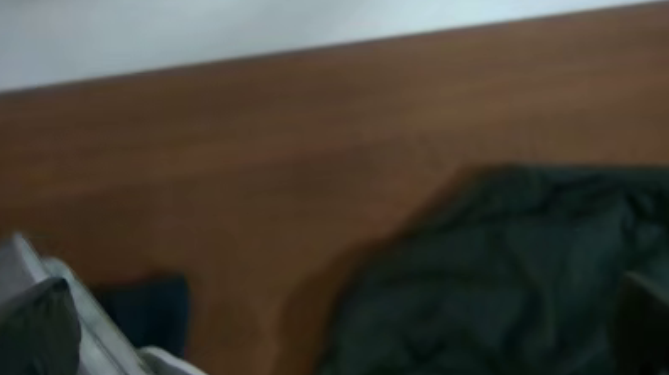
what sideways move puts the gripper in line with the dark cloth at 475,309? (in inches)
Right 4.4 inches.
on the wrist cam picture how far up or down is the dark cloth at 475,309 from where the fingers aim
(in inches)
Down 11.5 inches.
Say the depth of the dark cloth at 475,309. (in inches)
18.7 inches.
